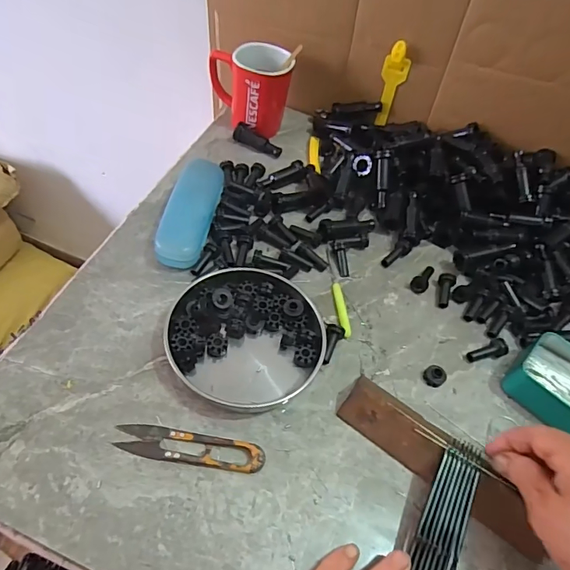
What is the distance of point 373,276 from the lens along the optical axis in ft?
1.611

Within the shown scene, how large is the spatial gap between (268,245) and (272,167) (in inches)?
5.66

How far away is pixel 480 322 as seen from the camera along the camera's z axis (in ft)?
1.550

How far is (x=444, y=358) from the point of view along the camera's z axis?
438 millimetres

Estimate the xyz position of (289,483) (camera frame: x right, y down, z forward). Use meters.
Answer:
(0.003, 0.157, 0.340)

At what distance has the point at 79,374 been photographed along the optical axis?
367 mm

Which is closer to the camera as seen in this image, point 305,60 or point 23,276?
point 305,60

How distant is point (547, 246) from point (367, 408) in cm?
30.3

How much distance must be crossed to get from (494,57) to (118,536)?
62.5cm

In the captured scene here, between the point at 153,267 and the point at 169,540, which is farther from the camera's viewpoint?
the point at 153,267

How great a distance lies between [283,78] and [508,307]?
1.268 feet

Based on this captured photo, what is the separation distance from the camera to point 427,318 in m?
0.469

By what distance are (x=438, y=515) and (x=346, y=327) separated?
0.177m

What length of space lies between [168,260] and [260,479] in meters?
0.226

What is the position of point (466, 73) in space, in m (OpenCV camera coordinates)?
(0.220, -0.258, 0.573)

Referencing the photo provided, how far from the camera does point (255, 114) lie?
0.593 metres

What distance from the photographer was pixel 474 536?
13.31 inches

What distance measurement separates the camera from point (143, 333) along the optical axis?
1.318 feet

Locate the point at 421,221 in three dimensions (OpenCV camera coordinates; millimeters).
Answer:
(160, -74, 539)

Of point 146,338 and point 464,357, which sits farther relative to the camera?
point 464,357

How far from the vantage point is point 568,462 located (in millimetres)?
295

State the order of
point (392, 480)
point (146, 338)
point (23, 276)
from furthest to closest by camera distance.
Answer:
point (23, 276) → point (146, 338) → point (392, 480)

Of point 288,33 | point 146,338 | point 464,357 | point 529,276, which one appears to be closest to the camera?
point 146,338
